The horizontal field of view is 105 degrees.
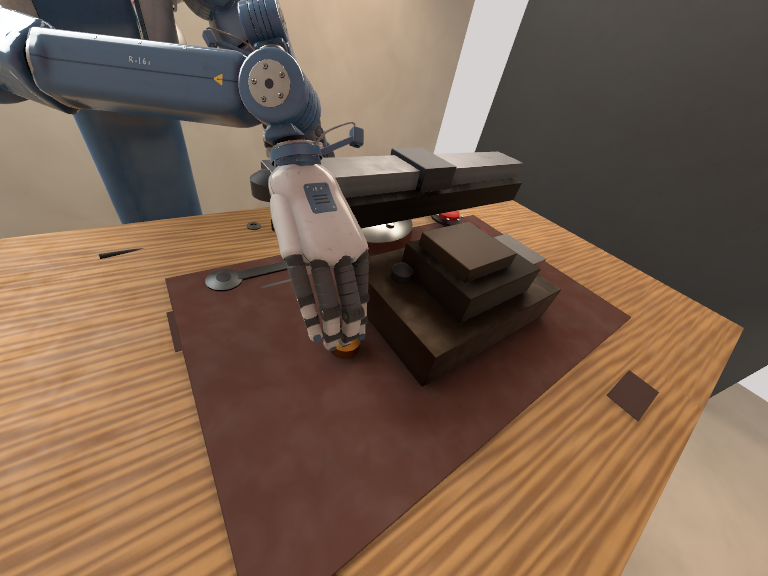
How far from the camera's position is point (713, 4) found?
4.040ft

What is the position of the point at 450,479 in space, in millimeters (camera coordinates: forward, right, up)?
(415, 94, -271)

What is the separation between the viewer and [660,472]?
0.477 m

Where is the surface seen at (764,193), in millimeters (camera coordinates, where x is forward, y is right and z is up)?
(1253, 1623, 403)

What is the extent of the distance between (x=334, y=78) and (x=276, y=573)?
2518 millimetres

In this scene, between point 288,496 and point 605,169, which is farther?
point 605,169

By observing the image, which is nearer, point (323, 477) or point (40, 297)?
point (323, 477)

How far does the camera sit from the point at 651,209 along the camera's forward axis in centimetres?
156.0

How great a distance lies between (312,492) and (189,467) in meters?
0.159

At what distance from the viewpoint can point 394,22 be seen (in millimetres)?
2072

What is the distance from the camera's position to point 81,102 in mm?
382

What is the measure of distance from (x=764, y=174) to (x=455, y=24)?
2203mm

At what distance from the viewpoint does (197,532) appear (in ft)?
1.082

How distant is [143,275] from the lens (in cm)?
60.1

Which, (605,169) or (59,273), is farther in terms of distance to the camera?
(605,169)

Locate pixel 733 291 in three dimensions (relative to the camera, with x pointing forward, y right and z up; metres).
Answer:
(1.400, 1.665, -0.017)

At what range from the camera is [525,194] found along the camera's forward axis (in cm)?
208.1

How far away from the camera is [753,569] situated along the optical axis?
1081 mm

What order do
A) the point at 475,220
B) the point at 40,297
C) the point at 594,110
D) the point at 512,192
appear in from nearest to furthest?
the point at 40,297 → the point at 512,192 → the point at 475,220 → the point at 594,110

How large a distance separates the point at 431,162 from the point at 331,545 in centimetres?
64.4

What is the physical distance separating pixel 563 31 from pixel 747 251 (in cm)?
147.0

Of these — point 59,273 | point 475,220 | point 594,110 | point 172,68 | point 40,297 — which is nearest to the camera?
point 172,68

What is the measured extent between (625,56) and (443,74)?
1439 millimetres
